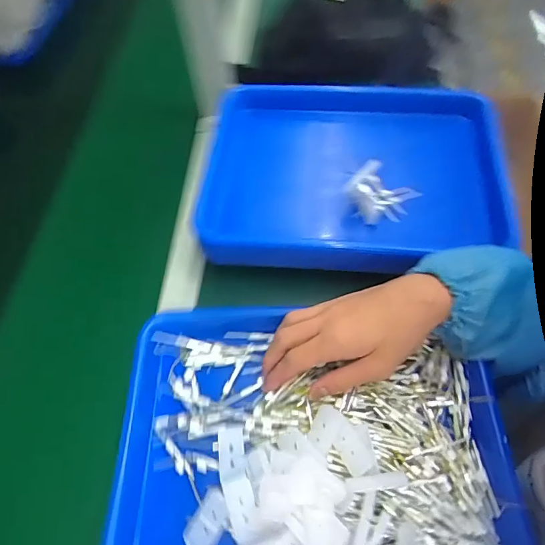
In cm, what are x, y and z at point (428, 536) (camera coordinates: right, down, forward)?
(12.5, 21.2, 35.8)

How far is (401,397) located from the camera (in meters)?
0.416

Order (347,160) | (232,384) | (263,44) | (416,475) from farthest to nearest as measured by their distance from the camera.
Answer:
(263,44)
(347,160)
(232,384)
(416,475)

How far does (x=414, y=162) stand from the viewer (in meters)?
0.539

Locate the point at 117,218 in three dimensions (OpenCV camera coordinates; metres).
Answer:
(-0.221, -0.077, 0.637)

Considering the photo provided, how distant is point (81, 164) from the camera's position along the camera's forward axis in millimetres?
575

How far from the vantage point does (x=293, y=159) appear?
1.789 feet

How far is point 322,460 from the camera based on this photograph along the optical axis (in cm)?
37.4

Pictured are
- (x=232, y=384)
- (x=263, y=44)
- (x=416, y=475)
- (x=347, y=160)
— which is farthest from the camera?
(x=263, y=44)

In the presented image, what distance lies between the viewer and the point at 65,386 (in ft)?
2.205

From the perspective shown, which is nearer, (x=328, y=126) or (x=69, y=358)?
(x=328, y=126)

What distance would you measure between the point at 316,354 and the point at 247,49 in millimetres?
1096

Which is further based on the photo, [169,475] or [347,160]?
[347,160]

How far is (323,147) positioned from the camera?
55.6 cm

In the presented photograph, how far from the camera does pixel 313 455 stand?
0.377 m

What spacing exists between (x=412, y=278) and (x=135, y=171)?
399mm

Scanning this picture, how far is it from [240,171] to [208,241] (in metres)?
0.114

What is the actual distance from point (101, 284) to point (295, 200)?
13.56 inches

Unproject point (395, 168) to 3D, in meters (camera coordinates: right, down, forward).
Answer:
(0.149, -0.126, 0.539)

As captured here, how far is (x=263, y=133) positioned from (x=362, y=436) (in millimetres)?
380

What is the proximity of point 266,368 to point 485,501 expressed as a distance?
0.214 meters

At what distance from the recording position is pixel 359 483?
35.6 centimetres

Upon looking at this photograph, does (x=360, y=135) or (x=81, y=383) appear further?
(x=81, y=383)
